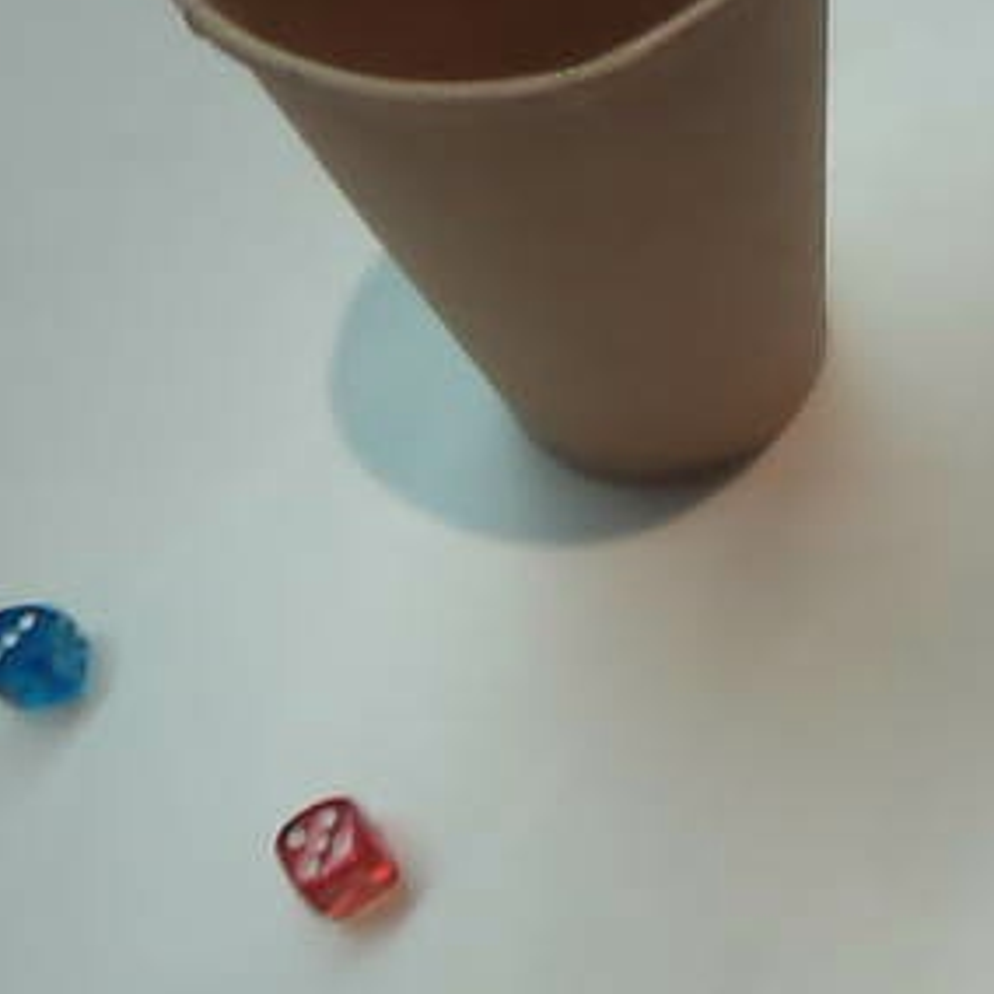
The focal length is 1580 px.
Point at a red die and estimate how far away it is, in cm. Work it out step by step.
Position in the image: (334, 862)
Opposite edges: (301, 809), (374, 912)
Size in the image = sqrt((374 - 301)^2 + (912 - 809)^2) = 126 px
True size ≈ 1.7 cm
Distance = focal length * true size / size in the image = 1580 * 1.7 / 126 = 21.3 cm
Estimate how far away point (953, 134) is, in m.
0.262
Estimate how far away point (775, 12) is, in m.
0.164
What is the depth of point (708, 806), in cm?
21.6
